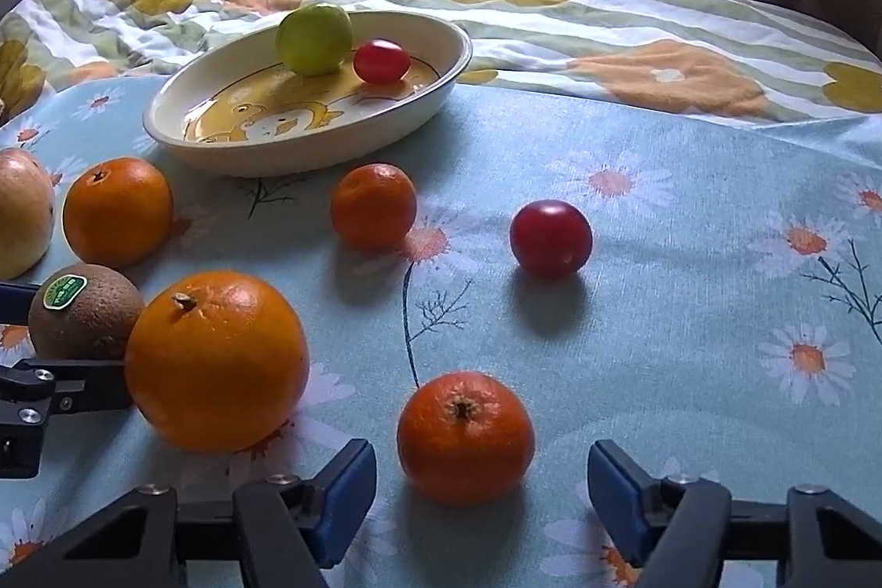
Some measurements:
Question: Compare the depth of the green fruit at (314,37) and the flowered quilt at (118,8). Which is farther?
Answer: The flowered quilt.

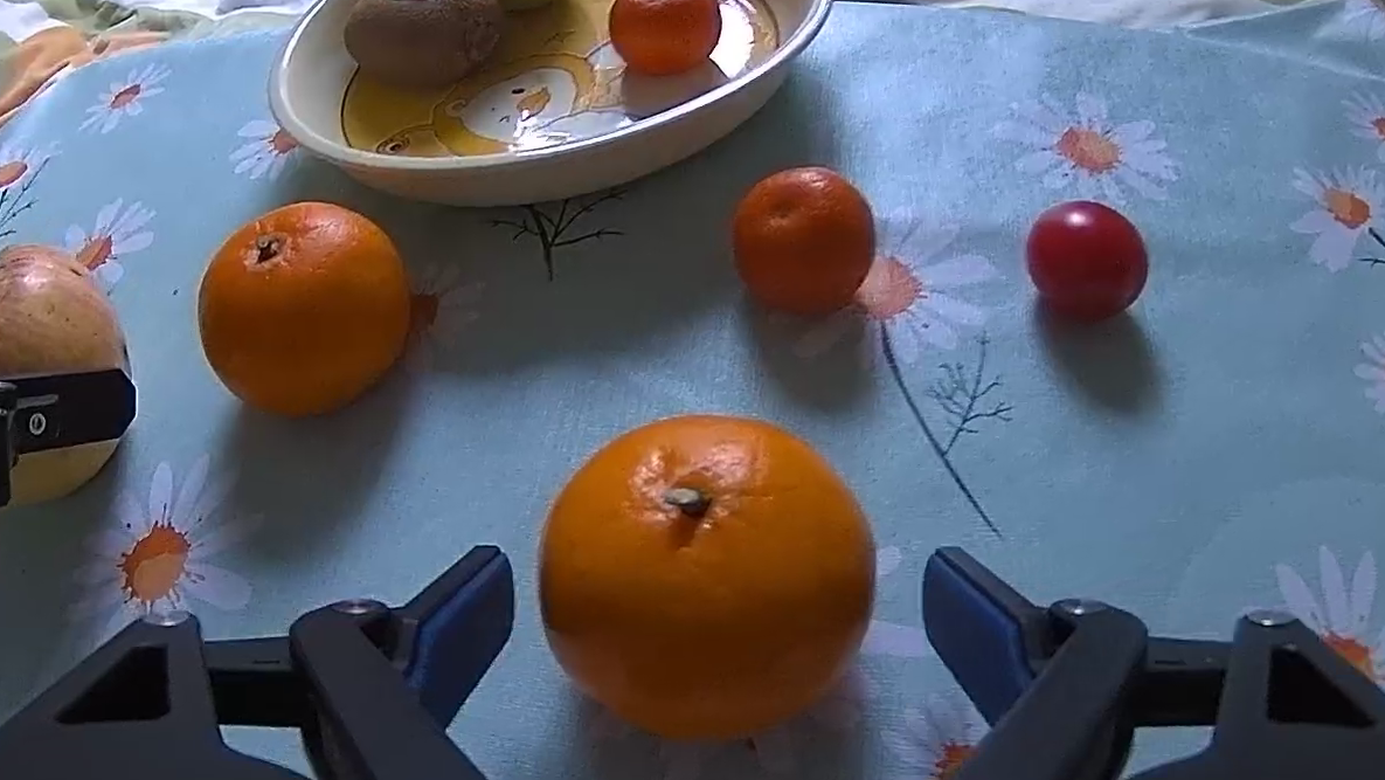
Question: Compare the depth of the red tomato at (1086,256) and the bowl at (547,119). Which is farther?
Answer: The bowl.

